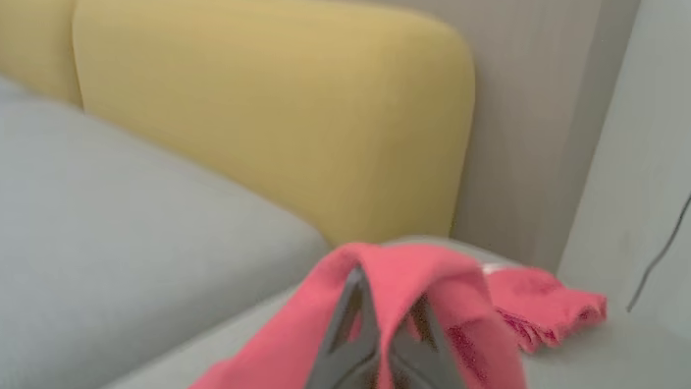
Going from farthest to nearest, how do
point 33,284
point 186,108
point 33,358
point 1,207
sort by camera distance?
point 186,108, point 1,207, point 33,284, point 33,358

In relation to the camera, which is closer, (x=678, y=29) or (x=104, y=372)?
(x=104, y=372)

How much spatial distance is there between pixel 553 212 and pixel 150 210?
0.76m

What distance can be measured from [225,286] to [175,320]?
8.3 cm

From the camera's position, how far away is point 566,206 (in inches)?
40.06

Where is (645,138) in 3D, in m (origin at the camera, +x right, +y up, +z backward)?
(0.629, 0.118, -0.974)

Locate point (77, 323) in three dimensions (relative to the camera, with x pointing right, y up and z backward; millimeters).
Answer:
(-308, -149, -558)

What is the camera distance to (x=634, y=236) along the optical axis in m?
1.03

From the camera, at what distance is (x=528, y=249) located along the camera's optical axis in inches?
37.81

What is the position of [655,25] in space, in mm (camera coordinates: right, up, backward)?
(606, 334, -921)

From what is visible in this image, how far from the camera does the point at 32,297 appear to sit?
1.899 ft

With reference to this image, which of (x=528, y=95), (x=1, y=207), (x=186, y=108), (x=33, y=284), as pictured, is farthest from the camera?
(x=186, y=108)

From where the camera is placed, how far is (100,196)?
817 mm

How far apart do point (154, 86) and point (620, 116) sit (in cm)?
106.2

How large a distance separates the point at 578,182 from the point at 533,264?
8.49 inches

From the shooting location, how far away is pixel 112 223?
0.74 m

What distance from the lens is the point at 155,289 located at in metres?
0.63

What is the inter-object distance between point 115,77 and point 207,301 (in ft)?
3.00

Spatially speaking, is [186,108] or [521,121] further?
[186,108]

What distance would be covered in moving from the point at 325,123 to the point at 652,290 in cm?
82.8

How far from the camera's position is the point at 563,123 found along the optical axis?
2.810 ft

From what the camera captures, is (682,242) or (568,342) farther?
(682,242)

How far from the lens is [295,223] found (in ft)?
2.78
